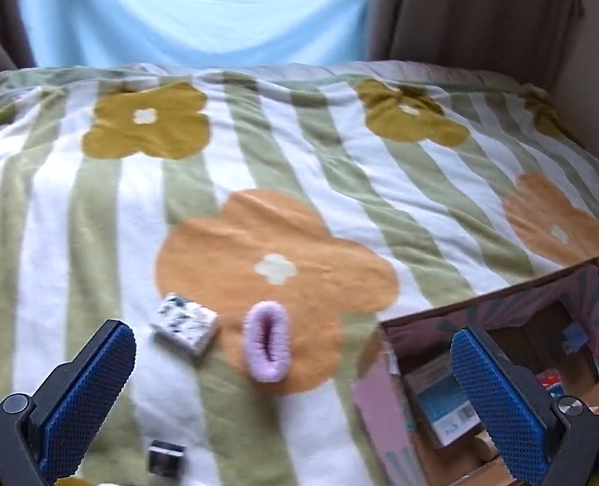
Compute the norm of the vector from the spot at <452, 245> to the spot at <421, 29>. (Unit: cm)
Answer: 76.7 cm
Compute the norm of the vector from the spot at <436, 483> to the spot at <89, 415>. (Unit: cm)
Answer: 34.3 cm
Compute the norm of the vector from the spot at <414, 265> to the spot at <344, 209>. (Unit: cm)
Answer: 13.4 cm
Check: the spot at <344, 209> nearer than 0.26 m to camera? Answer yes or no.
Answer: No
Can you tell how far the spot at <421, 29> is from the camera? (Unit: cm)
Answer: 93.3 cm
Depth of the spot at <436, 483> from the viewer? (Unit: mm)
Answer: 294 mm
